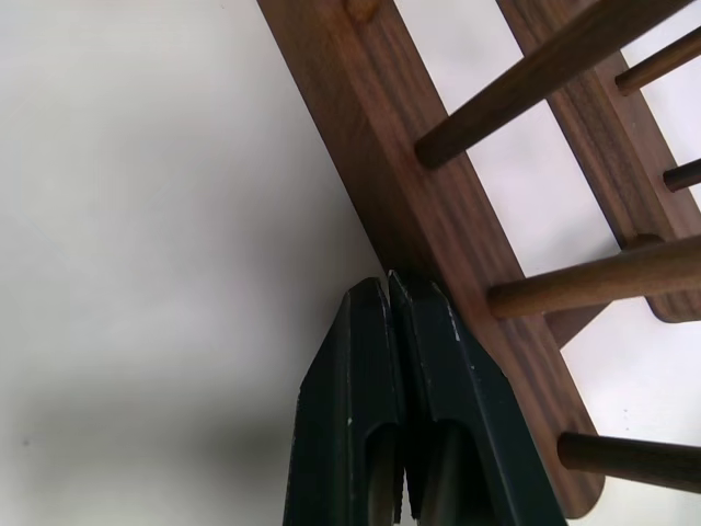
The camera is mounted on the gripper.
Q: I'd like to know which is nearer the camera: point [570, 68] or point [542, 353].
A: point [570, 68]
Q: Tell me the distance between point [205, 492] and point [570, 68]. Round it.
A: ~10 cm
Q: Find the distance between point [619, 157] and point [661, 206]. Round it.
A: ~2 cm
Q: Work out how far point [246, 436] is from the camera's viewpoint. Round it.
A: ~9 cm
Q: distance from camera to point [619, 157]? Round it.
A: ~16 cm
Q: Work out how far point [241, 304] is from the camera's viewpoint. Round it.
A: ~10 cm
Q: Point [661, 206]: more than 37 cm from the lens or not?
A: no
Q: How far from the camera would you say point [205, 492] is? Round it.
A: ~8 cm
